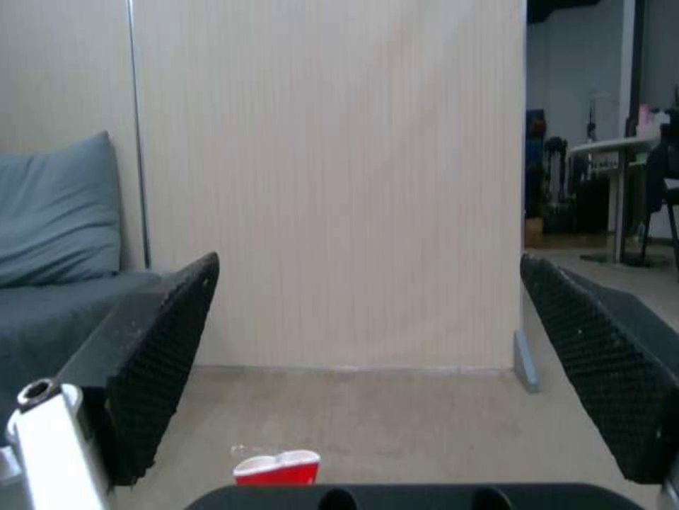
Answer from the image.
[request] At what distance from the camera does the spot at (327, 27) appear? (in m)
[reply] ~1.110 meters.
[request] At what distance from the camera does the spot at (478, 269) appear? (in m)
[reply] ~1.161 meters.
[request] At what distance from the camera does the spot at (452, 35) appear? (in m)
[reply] ~1.075 meters.
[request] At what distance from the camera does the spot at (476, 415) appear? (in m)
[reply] ~0.960 meters.
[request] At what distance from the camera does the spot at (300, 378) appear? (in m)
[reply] ~1.194 meters.
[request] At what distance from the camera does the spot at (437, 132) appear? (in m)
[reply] ~1.117 meters.
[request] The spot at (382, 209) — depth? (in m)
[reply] ~1.169 meters.
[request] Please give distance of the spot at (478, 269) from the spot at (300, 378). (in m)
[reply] ~0.668 meters.
